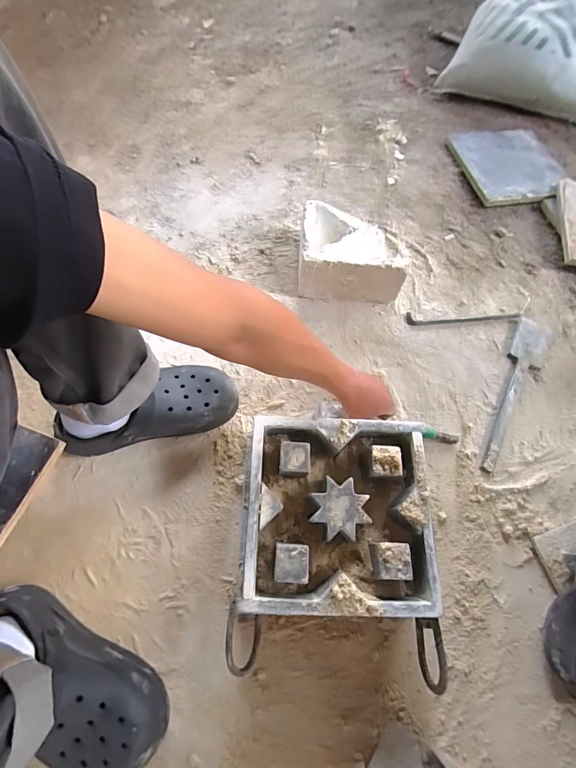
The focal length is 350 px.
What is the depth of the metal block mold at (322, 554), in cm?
44.9
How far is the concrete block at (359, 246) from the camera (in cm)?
70.3
